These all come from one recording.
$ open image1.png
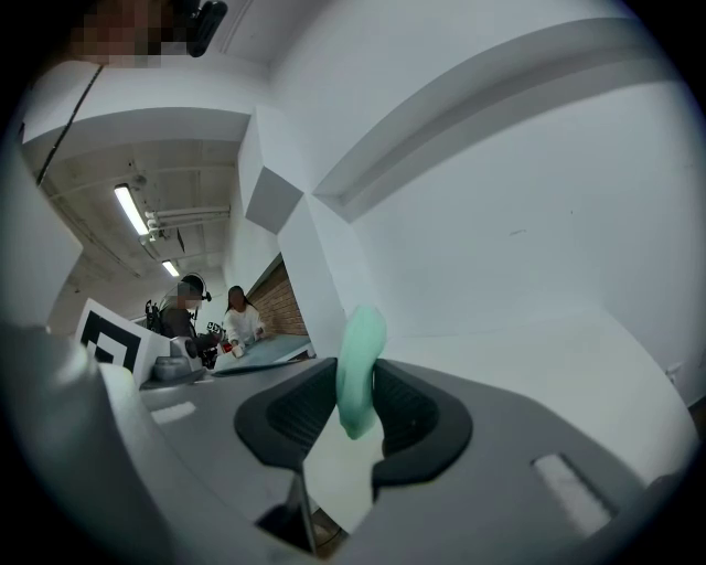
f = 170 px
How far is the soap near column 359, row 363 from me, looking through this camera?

about 9.5 centimetres

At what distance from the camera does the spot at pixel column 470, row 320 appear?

about 48.4 centimetres

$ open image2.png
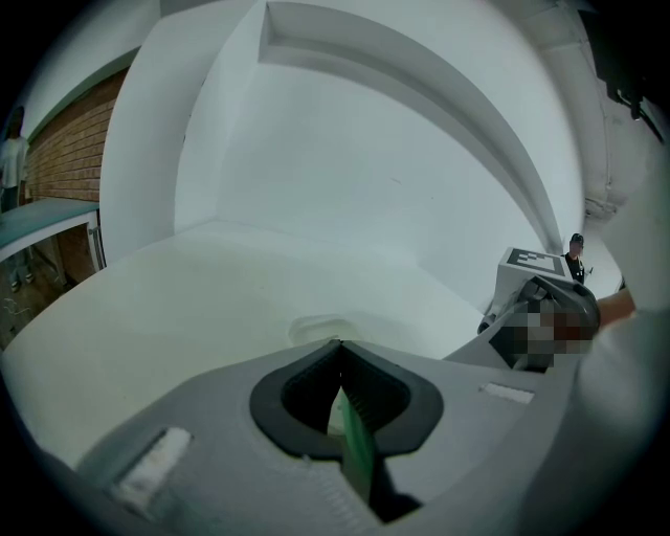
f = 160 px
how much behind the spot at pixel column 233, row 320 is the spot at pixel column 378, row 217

about 39.3 centimetres

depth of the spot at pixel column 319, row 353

about 8.7 centimetres

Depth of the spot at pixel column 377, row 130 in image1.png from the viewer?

about 41.3 centimetres

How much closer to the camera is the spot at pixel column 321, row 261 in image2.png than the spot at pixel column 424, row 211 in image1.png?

13.6 centimetres

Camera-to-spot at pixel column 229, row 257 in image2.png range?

about 26.2 centimetres

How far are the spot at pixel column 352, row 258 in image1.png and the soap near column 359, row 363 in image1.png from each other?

about 63.0 centimetres

